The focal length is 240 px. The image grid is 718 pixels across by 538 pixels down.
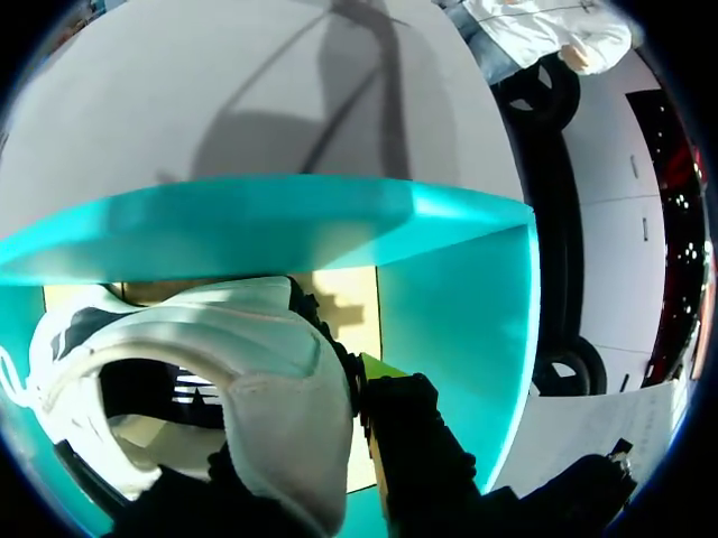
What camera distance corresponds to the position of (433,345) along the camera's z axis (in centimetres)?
12.8

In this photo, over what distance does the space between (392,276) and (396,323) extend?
1.37 inches

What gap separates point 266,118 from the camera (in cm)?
16.9

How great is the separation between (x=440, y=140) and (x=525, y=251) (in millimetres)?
219

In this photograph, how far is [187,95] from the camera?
14.0 centimetres

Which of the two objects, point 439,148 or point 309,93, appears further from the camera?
point 439,148

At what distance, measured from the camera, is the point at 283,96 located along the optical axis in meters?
0.174

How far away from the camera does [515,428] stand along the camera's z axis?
0.235 feet

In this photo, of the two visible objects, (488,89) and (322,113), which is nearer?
(322,113)

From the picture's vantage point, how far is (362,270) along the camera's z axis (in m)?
0.193

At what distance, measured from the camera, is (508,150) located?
28.9 centimetres

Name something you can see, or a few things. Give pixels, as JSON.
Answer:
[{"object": "shoe", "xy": [270, 371]}]

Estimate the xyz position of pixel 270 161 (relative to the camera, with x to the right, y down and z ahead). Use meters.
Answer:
(-0.065, -0.087, 0.172)

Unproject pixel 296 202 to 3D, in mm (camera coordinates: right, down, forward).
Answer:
(-11, -13, 44)

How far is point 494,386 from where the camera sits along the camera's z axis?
3.30 inches

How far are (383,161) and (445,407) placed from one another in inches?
8.10

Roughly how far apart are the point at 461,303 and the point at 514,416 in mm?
63
